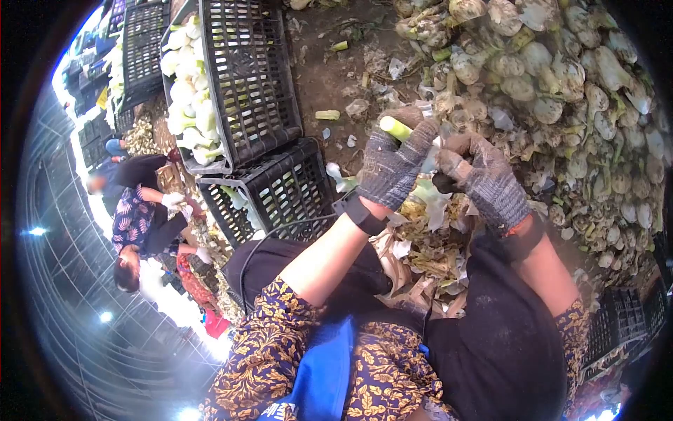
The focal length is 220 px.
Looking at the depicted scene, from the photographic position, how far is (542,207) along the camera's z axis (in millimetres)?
311

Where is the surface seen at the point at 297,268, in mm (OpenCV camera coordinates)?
(-67, 62, 257)

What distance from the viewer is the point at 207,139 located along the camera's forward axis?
389 mm

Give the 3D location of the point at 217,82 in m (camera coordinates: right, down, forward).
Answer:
(-0.238, -0.238, 0.271)

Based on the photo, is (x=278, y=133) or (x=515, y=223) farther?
(x=278, y=133)

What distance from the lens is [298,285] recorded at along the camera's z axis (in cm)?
24.6

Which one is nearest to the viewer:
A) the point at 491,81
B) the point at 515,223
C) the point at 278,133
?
the point at 515,223

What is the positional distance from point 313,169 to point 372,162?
12.43 inches

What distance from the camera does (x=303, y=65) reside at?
16.19 inches

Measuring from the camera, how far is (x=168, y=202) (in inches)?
33.26

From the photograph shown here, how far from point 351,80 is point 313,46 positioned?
0.453 feet

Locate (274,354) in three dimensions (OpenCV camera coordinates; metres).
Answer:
(-0.078, 0.139, 0.177)

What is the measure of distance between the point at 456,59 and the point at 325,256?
331mm

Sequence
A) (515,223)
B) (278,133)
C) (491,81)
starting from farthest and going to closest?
(278,133) > (491,81) > (515,223)

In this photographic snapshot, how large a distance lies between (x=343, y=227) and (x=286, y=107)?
36.9cm

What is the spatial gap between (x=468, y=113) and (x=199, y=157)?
1.840 feet

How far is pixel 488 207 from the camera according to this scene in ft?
0.610

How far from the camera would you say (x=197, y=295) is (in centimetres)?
203.9

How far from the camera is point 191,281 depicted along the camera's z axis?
6.076 feet

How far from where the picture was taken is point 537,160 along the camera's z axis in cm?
27.7

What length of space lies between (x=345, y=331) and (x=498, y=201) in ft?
0.675
